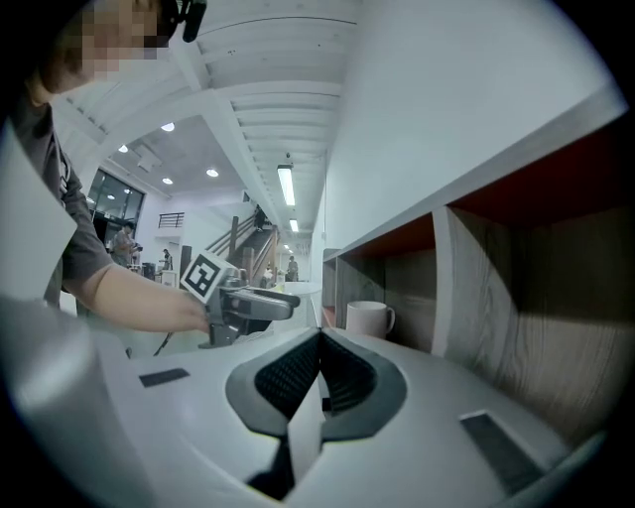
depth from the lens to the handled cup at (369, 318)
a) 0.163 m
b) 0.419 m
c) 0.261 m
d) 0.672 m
c
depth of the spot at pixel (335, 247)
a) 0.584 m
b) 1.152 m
b
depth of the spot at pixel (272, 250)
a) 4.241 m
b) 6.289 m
a
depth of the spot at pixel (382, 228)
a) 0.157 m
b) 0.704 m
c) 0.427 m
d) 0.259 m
a
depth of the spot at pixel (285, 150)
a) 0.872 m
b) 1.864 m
b
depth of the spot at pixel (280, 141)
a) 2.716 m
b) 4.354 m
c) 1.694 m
c
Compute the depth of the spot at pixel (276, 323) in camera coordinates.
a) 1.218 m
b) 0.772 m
a
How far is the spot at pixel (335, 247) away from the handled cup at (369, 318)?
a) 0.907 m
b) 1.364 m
a
